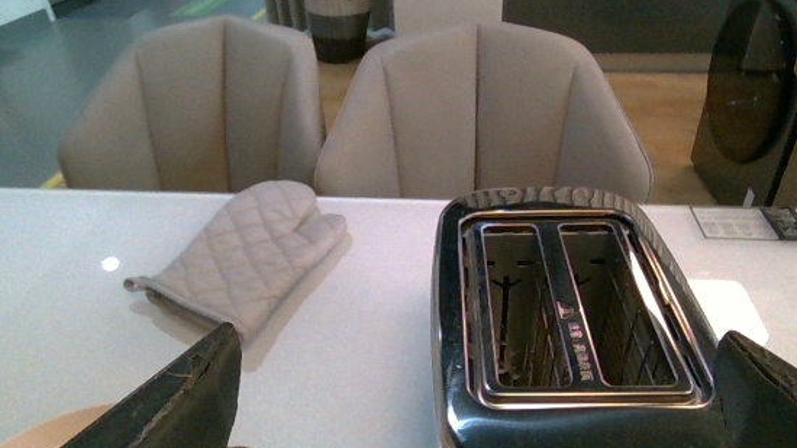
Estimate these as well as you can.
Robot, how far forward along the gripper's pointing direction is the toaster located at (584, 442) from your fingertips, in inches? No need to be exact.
4 inches
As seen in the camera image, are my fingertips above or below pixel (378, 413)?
above
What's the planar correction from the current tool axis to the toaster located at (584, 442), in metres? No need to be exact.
0.06 metres right, 0.15 metres down
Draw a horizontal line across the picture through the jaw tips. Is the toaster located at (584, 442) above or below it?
below
